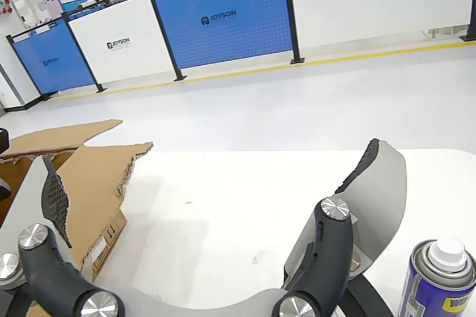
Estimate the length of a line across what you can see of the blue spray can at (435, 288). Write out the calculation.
Real span ~ 4.4 cm
Endpoints: (407, 275), (467, 303)
Apparent span = sqrt((467 - 407)**2 + (303 - 275)**2) = 66 px
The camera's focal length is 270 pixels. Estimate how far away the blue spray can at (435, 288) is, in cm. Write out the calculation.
Depth = focal length * real span / apparent span = 270 * 4.4 / 66 = 18.0 cm
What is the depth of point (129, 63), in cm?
353.7
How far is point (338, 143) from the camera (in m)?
1.51
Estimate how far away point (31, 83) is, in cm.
421.4
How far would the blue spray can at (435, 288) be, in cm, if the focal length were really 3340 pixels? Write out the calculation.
Depth = focal length * real span / apparent span = 3340 * 4.4 / 66 = 222.7 cm
